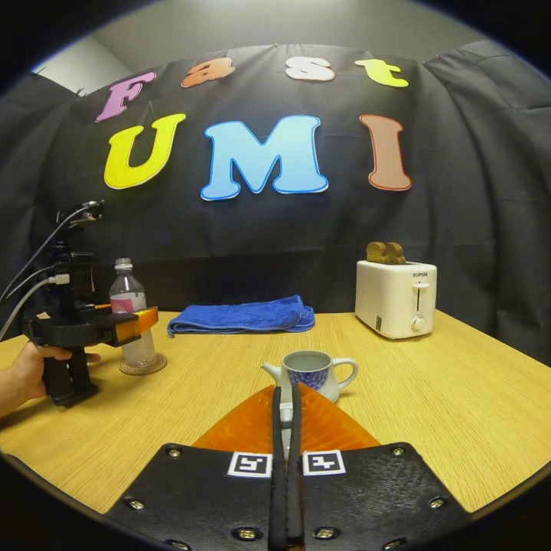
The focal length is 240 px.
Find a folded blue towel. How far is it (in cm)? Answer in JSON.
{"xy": [244, 314], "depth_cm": 58.1}
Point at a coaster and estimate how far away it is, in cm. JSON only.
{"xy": [144, 366], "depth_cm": 34.4}
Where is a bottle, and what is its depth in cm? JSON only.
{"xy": [126, 302], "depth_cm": 31.8}
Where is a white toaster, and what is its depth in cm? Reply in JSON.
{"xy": [397, 296], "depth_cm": 42.7}
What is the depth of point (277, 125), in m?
0.597
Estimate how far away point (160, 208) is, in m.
0.632
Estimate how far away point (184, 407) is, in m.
0.255
